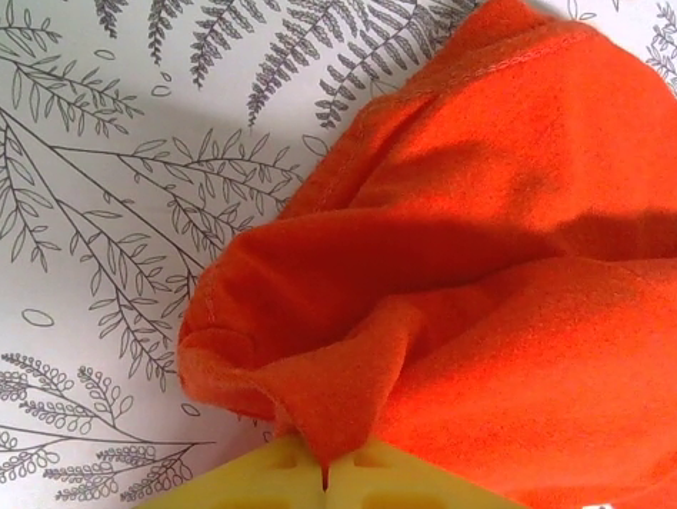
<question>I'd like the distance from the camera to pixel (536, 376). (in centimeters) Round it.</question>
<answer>The depth is 12 cm.</answer>
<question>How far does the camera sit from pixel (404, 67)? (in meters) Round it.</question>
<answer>The camera is 0.18 m from pixel (404, 67).</answer>
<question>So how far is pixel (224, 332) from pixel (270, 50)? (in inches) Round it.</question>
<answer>Estimated: 3 in.</answer>
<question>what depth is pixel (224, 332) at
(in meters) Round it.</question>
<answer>About 0.13 m from the camera.</answer>
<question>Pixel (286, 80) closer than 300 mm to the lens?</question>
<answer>Yes.</answer>
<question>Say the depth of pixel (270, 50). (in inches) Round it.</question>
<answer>About 6 in from the camera.</answer>
